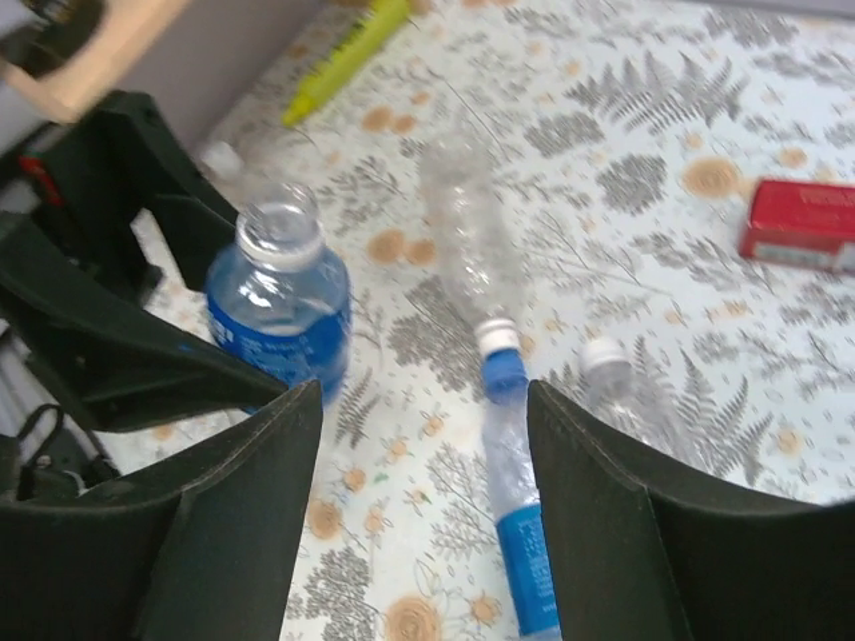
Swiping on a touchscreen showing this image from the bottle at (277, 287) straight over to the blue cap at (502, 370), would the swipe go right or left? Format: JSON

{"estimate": "right"}

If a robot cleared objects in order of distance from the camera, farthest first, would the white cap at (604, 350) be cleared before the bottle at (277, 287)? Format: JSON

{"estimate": "yes"}

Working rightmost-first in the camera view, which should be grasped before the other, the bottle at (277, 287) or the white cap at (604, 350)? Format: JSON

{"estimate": "the white cap"}

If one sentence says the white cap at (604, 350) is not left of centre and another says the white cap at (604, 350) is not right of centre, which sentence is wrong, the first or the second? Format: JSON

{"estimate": "the second"}

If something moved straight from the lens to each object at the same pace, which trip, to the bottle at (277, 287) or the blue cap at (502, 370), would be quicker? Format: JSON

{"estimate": "the bottle"}

